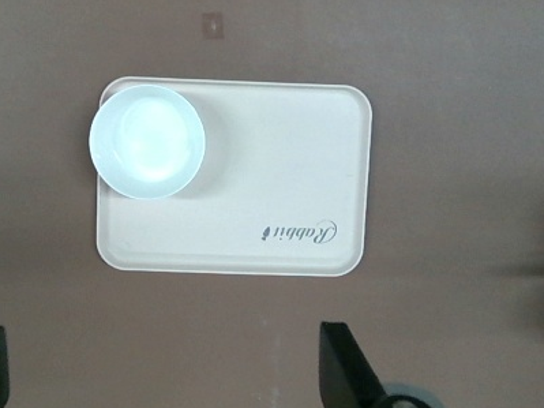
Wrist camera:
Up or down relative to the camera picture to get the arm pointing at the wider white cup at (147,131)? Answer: Up
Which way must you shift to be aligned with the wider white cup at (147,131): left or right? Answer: Left
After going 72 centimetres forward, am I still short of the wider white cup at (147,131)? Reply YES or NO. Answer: NO
